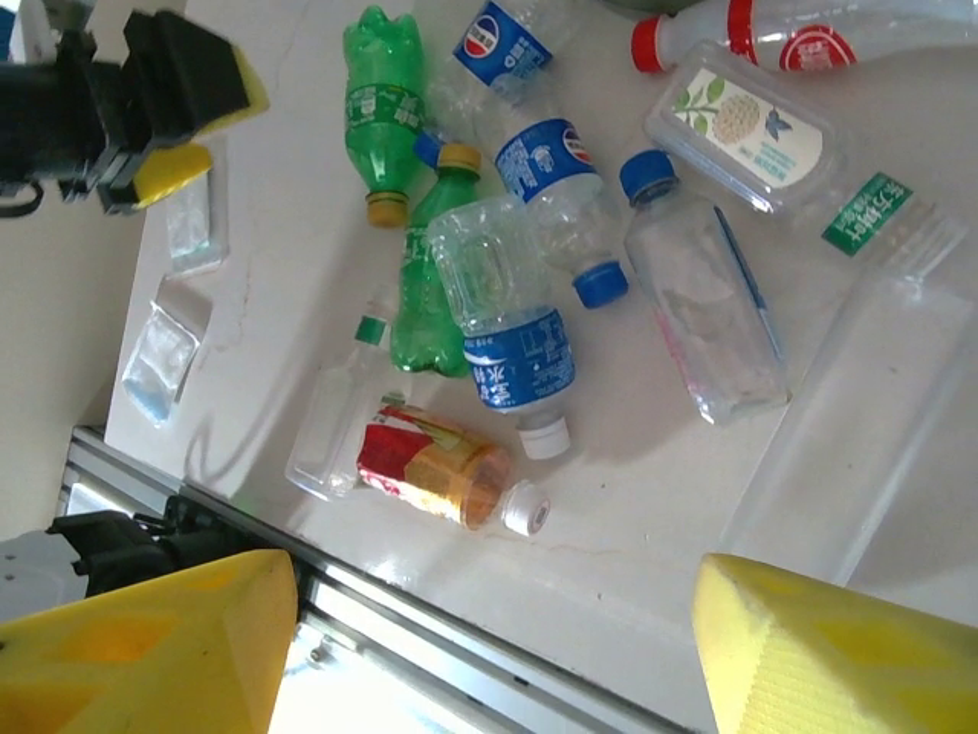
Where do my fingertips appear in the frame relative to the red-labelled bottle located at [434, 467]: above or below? Below.
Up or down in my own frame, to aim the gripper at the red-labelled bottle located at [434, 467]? Down.
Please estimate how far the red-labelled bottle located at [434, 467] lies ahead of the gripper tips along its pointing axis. 0.245 m.
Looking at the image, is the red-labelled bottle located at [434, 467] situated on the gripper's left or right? Left.
